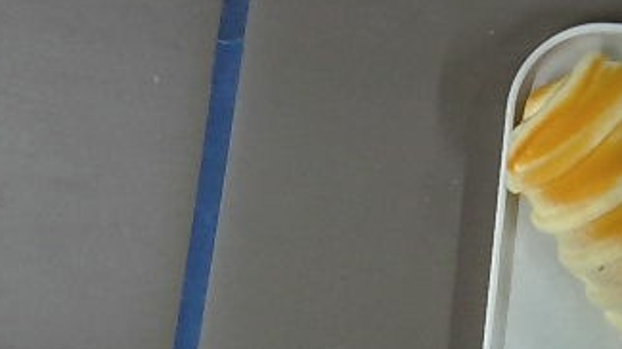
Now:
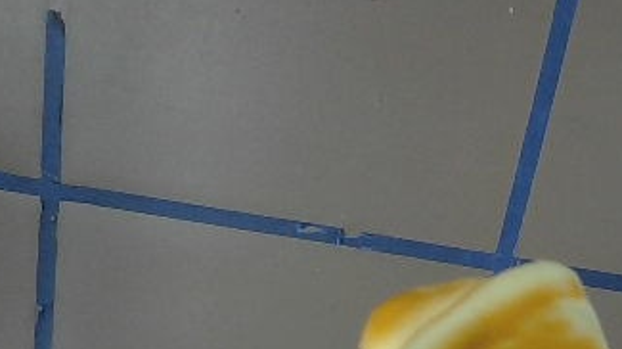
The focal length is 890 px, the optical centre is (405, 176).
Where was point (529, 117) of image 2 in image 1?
[193, 216]
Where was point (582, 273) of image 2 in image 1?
out of view
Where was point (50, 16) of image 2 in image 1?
out of view
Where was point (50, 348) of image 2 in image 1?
out of view
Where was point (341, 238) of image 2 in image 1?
out of view
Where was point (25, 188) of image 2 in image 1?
out of view
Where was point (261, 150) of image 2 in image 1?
out of view
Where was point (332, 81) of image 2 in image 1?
out of view
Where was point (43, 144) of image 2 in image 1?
out of view
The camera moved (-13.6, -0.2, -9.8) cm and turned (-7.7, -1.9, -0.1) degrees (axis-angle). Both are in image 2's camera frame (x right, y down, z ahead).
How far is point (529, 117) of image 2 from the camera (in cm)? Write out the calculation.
Same point in image 1: (193, 216)
Lens distortion: small
Corrected for the turn = (193, 216) rotated by (7.7, 1.9, 0.1) degrees = (223, 96)
Shift in x = 223 - 529 = -306 px
Pixels from centre = 223 - 405 = -182 px
Depth = (focal length × move right - pixels from centre × move ahead) / shift = (890 × (-13.6) - (-182) × (-9.8)) / (-306) = (-12104 - 1783.6) / (-306) = -13887.6 / (-306) = 45.4 cm
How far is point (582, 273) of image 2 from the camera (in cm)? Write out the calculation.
Same point in image 1: out of view, so can't triangulate
Estimated depth ≈ 48.4 cm
